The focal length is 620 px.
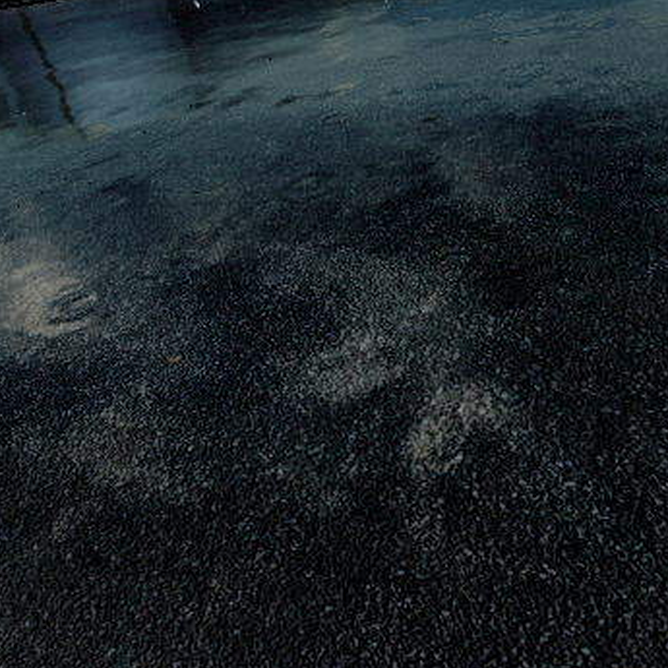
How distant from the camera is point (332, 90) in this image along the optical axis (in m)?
3.53

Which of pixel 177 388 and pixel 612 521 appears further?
pixel 177 388

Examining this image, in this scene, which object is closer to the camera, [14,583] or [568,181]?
[14,583]

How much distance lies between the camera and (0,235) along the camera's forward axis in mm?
2779

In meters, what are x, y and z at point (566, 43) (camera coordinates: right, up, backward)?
(1.26, 1.55, -3.31)

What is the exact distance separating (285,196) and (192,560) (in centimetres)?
160

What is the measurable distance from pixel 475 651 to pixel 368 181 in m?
1.84

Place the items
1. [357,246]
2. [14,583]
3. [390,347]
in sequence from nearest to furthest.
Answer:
[14,583], [390,347], [357,246]

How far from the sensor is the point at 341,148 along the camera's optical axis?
2745 mm

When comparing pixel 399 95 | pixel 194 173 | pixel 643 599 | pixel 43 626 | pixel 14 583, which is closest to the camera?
pixel 643 599

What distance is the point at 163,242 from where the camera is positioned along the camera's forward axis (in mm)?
2344

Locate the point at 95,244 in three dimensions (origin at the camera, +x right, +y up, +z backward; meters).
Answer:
(-0.89, 0.33, -2.47)

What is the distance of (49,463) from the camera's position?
1480mm

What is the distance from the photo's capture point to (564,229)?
1783 mm

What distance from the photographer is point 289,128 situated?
3.12m

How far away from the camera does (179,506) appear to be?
1269mm

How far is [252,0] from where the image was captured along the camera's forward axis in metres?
7.04

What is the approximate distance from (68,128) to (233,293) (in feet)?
8.97

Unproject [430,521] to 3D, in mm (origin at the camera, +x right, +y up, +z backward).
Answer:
(176, -338, -1084)

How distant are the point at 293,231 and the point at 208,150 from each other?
3.86ft

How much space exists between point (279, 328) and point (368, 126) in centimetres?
154

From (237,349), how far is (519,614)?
102 cm

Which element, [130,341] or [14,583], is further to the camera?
[130,341]
